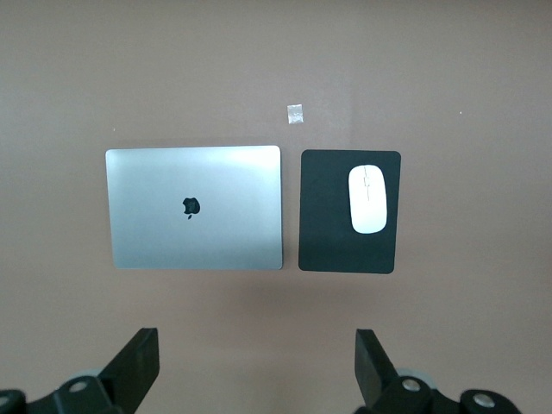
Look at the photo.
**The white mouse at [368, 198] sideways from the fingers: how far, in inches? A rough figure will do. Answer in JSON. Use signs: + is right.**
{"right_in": 6}

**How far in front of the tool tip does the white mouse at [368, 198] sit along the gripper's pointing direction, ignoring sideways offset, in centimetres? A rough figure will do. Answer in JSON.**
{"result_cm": 38}

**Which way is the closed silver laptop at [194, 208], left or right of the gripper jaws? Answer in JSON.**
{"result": "left"}

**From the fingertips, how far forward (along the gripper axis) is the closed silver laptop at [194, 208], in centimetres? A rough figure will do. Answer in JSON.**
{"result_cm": 41}

